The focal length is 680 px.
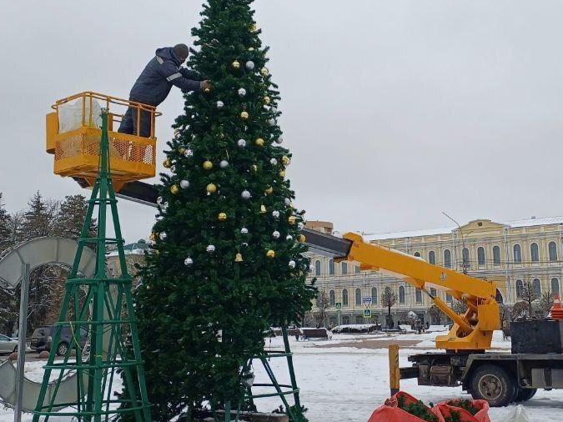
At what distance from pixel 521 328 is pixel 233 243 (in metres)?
8.00

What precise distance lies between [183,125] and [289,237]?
214 cm

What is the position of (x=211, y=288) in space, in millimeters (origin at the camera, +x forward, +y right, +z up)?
(8563, -855, -951)

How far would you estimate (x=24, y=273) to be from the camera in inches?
399

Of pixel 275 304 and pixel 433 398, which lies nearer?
pixel 275 304

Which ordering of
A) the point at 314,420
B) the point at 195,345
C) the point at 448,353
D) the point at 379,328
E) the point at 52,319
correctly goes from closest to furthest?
the point at 195,345 → the point at 314,420 → the point at 448,353 → the point at 52,319 → the point at 379,328

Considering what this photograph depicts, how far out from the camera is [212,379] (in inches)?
336

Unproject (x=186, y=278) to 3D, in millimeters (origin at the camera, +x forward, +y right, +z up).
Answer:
(8835, -1196, -861)

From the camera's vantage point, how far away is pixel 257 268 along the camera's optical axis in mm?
8960

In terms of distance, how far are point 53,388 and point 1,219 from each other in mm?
48724

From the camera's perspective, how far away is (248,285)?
864 centimetres

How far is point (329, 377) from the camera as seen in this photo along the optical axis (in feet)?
68.8

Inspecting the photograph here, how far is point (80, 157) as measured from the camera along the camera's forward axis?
865 cm

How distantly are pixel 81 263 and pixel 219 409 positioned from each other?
9.28 ft

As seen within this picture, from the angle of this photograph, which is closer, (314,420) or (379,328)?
(314,420)

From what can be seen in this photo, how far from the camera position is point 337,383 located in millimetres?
19230

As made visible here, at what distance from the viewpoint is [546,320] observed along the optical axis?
13.9m

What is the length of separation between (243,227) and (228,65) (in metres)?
2.36

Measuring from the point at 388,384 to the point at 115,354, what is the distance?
1212cm

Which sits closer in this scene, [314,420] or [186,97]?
[186,97]

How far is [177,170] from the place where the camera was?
30.8 feet

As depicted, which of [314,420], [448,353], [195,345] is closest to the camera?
[195,345]

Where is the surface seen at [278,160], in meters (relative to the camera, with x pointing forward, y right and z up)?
(9.64, -0.04, 0.71)
